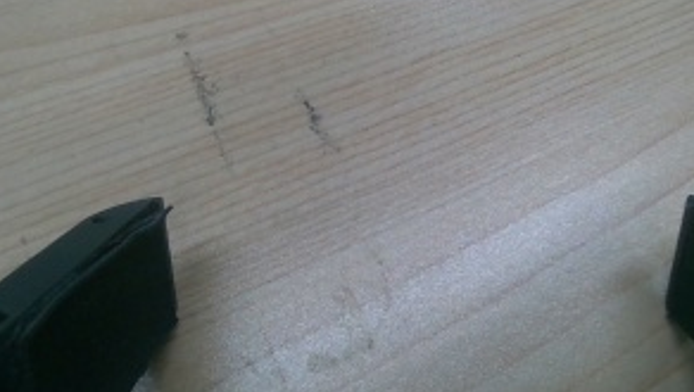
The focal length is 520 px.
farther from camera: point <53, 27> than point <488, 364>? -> Yep.
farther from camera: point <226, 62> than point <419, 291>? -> Yep.
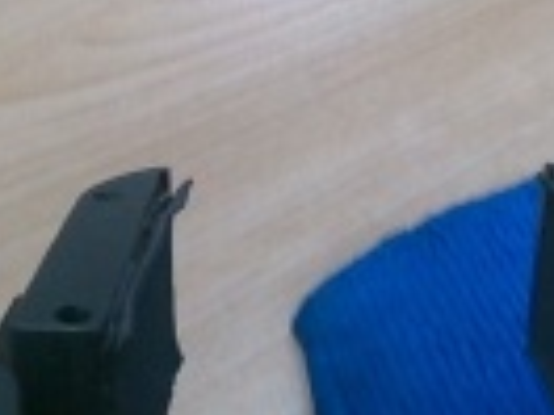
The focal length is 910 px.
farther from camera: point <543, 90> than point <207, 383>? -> Yep.
